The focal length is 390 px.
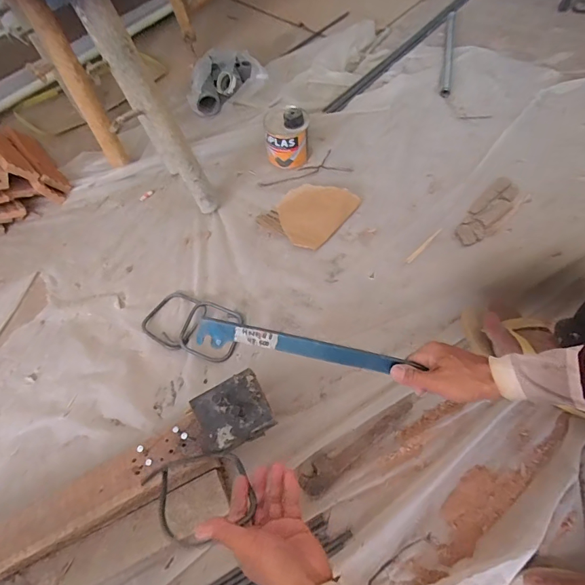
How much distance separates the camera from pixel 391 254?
0.753m

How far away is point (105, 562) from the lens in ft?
1.666

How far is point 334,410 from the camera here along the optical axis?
0.611 m

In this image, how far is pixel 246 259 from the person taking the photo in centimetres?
75.7

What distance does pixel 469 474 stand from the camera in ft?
1.837

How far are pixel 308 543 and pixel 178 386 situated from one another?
0.327m

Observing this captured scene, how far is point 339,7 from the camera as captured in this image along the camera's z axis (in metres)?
1.198

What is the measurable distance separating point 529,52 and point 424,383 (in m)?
1.042

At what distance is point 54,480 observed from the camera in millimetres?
590

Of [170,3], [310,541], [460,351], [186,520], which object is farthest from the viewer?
[170,3]

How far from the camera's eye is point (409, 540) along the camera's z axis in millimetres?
521

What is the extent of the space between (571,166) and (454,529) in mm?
762

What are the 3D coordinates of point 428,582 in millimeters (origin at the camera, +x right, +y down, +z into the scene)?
(172, 366, 498)

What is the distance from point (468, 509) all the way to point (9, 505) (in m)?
0.649

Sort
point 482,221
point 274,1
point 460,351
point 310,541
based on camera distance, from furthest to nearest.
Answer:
point 274,1, point 482,221, point 460,351, point 310,541

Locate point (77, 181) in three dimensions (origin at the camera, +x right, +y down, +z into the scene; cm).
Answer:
(-48.5, -25.1, 89.2)

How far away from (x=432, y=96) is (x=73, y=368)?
0.979m

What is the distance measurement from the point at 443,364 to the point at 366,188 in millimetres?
472

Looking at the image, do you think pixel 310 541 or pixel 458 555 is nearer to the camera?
pixel 310 541

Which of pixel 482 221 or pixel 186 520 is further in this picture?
pixel 482 221

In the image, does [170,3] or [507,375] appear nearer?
[507,375]

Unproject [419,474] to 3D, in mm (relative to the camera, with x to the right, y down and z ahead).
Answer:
(180, 259, 563)

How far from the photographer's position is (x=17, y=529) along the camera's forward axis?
1.570 feet
